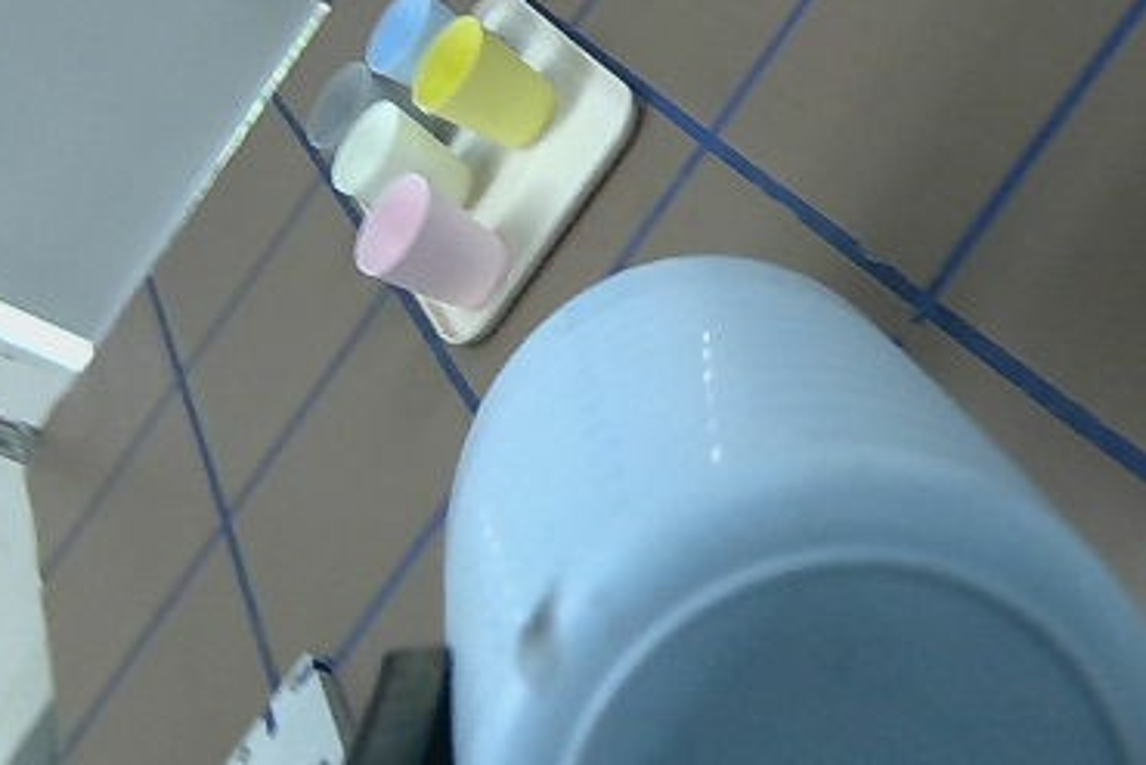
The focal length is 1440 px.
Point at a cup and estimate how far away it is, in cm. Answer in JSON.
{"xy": [422, 243], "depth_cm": 96.8}
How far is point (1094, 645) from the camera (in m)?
0.119
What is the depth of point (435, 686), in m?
0.143
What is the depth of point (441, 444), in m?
0.980
